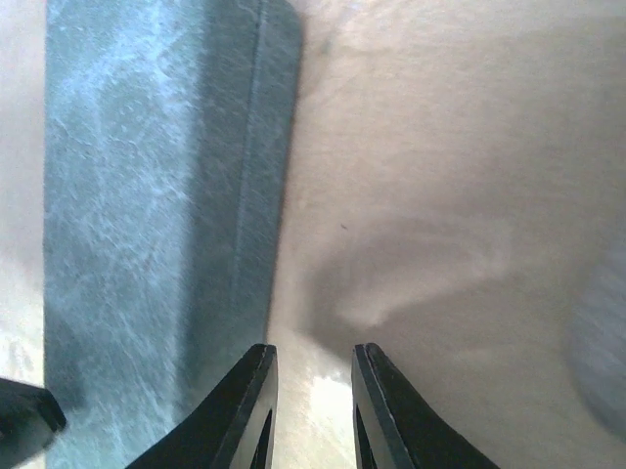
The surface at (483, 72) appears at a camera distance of 0.077 m.
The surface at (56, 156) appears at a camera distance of 0.105 m.
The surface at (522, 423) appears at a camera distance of 0.078 m.
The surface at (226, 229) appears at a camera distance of 0.089 m.
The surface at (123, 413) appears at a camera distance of 0.097 m.
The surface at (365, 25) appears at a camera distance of 0.090 m.
